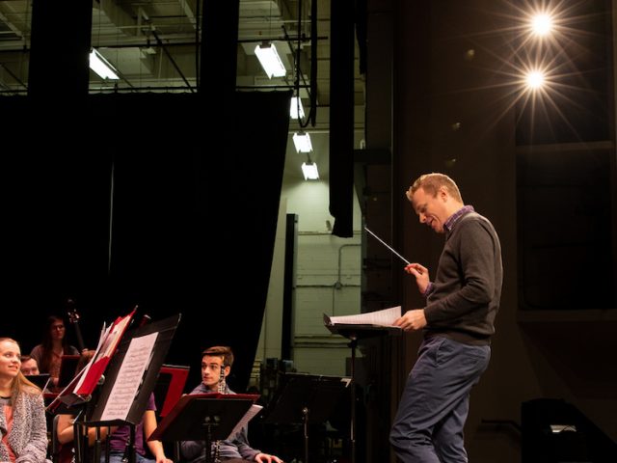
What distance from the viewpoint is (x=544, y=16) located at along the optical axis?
4.62 m

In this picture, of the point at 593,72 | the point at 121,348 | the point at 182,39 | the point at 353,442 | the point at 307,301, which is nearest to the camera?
the point at 121,348

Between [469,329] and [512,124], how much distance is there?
205 cm

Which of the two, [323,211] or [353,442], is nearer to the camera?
[353,442]

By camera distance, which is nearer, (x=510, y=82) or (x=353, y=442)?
(x=353, y=442)

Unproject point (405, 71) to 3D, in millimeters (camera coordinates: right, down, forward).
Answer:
(613, -1010, 4984)

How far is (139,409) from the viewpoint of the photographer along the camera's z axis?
7.37 ft

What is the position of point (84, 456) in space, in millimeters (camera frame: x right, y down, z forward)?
(-778, 781, 2732)

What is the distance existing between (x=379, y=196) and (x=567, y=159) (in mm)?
2900

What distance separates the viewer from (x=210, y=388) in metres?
4.98

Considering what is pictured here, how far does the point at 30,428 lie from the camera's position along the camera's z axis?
398cm

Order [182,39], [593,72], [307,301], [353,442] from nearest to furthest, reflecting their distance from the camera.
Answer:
[353,442] → [593,72] → [182,39] → [307,301]

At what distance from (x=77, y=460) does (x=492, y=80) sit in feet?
10.4

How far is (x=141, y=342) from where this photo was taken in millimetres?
2414

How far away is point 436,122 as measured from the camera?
4805 millimetres

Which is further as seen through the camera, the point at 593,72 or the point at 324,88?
the point at 324,88

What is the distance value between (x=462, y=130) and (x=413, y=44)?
68 cm

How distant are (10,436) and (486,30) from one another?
3.48 m

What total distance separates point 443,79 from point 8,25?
896cm

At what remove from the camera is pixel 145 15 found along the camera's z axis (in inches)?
458

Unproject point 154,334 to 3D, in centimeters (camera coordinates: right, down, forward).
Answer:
(-45, 30, 231)

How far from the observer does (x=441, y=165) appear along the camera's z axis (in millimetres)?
4777

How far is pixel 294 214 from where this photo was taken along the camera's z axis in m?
14.2
